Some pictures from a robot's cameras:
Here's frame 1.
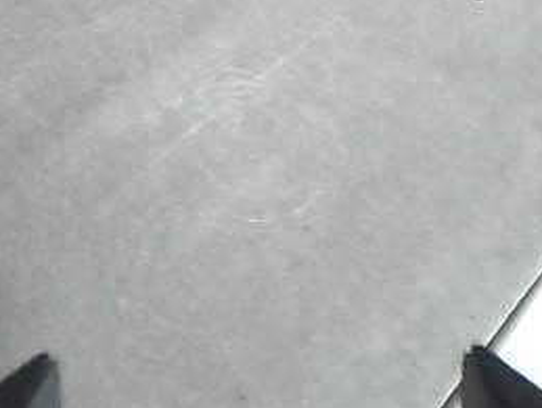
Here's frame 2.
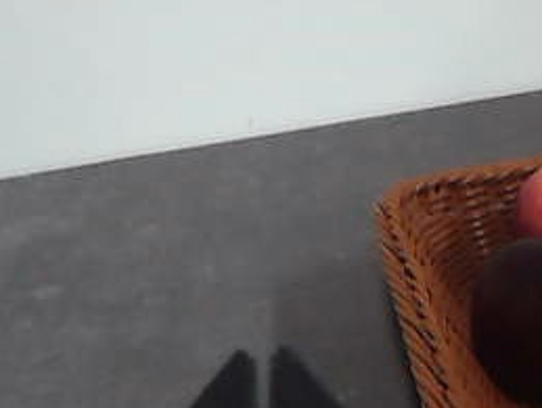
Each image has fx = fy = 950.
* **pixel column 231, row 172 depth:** 28 in
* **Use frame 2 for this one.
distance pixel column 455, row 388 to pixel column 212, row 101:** 18 in
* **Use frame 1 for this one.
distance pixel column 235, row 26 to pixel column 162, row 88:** 2 in
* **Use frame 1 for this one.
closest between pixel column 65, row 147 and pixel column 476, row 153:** pixel column 65, row 147
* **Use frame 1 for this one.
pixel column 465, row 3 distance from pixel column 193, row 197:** 7 in
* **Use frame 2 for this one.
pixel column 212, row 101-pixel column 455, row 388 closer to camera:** pixel column 455, row 388
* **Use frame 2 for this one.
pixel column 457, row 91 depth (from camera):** 29 in
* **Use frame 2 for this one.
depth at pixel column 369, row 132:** 29 in
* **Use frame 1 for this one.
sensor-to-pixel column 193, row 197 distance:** 14 in
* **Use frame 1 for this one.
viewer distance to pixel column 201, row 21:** 16 in
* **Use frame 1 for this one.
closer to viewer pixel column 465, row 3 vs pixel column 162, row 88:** pixel column 162, row 88
